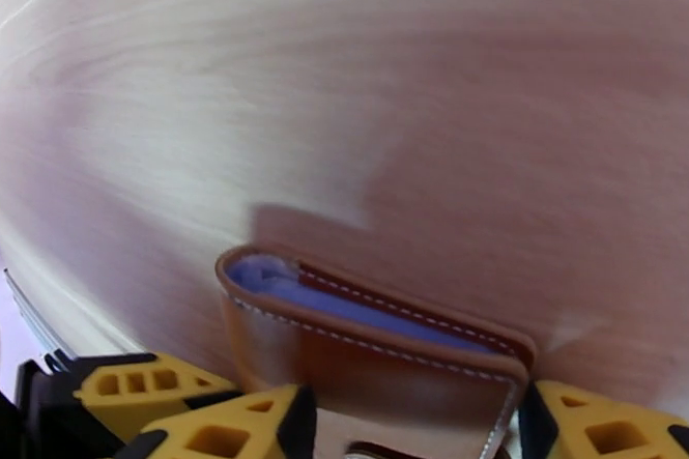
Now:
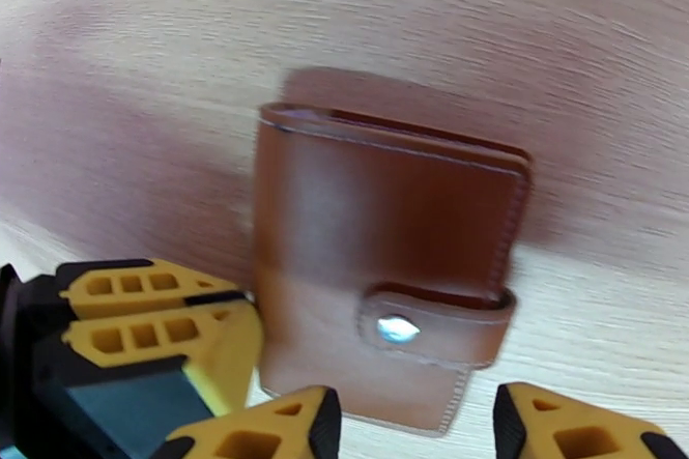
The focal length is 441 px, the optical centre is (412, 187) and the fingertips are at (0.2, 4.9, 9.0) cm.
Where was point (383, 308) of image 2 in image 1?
out of view
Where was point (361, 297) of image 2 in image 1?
[341, 451]
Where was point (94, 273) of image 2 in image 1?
[104, 369]
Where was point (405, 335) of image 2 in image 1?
out of view
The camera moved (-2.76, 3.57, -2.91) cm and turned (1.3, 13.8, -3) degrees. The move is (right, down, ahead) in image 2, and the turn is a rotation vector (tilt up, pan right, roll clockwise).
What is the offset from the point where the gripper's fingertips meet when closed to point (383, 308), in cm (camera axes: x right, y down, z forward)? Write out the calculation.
Same point in image 1: out of view, so can't triangulate
Depth ≈ 11.6 cm
Right of the camera = (x - centre x) × depth / focal length = (383 - 412) × 11.6 / 441 = -0.8 cm
Down from the camera = (y - centre y) × depth / focal length = (308 - 187) × 11.6 / 441 = 3.2 cm
Offset = (right, down, depth) - fingertips = (-0.8, 3.2, 11.6) - (0.2, 4.9, 9.0) = (-1.0, -1.7, 2.6) cm
Between the fingers? no
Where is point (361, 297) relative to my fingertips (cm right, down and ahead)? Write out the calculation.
Same point in image 1: (341, 451)
Lens distortion: too large to triangulate
Depth ≈ 12.0 cm
Right of the camera = (x - centre x) × depth / focal length = (361 - 412) × 12.0 / 441 = -1.4 cm
Down from the camera = (y - centre y) × depth / focal length = (297 - 187) × 12.0 / 441 = 3.0 cm
Offset = (right, down, depth) - fingertips = (-1.4, 3.0, 12.0) - (0.2, 4.9, 9.0) = (-1.6, -1.9, 3.0) cm
Between the fingers? no
